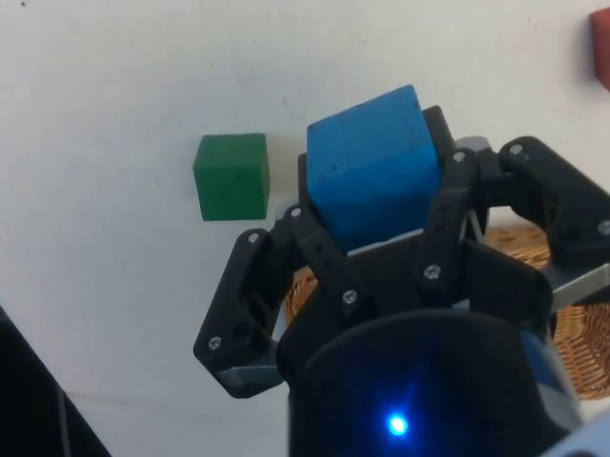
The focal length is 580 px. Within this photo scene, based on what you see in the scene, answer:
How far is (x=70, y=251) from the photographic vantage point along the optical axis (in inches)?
21.00

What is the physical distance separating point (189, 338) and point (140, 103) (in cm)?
25.8

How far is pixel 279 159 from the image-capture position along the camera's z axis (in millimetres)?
466

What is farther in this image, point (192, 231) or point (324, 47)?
point (192, 231)

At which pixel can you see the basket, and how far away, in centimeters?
(571,328), 55.8 centimeters

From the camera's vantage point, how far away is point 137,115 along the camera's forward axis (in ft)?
1.47

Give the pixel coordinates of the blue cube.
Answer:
(372,167)

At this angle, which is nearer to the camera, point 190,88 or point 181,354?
point 190,88

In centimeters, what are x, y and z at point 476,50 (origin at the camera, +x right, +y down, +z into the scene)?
(11.8, -13.2, 40.8)

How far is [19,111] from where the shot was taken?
45.0 centimetres

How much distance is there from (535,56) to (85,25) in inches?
12.40

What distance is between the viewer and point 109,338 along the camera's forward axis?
23.71 inches

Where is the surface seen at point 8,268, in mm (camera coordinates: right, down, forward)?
(-280, 27, 549)

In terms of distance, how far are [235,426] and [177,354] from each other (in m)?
0.13

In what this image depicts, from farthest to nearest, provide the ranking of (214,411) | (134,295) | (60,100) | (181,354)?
(214,411)
(181,354)
(134,295)
(60,100)

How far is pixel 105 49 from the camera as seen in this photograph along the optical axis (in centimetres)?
41.7

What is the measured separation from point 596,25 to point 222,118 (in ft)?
0.88

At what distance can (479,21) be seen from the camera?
0.40m

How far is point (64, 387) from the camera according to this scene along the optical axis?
65.2cm
